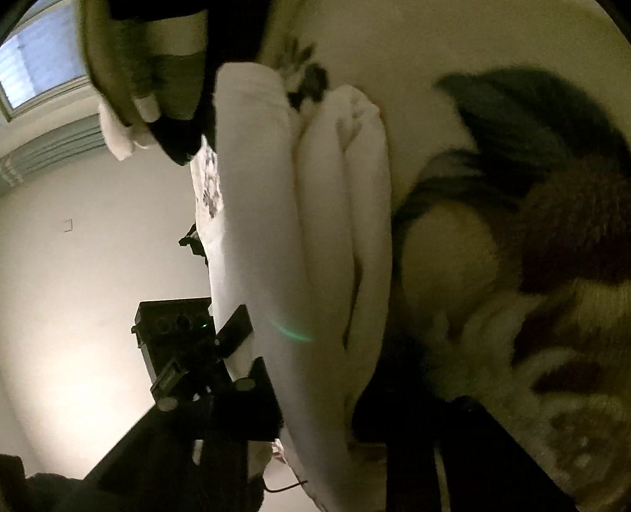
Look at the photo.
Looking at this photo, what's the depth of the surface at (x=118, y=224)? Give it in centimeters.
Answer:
It's roughly 147.4 centimeters from the lens.
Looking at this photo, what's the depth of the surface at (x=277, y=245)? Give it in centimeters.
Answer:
It's roughly 6.6 centimeters from the lens.
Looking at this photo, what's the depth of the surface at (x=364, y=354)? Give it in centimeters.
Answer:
It's roughly 7.4 centimeters from the lens.
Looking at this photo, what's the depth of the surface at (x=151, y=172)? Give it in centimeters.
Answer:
It's roughly 160.6 centimeters from the lens.
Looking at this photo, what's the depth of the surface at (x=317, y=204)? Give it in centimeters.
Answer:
It's roughly 7.2 centimeters from the lens.
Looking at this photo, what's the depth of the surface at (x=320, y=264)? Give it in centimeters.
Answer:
It's roughly 7.1 centimeters from the lens.
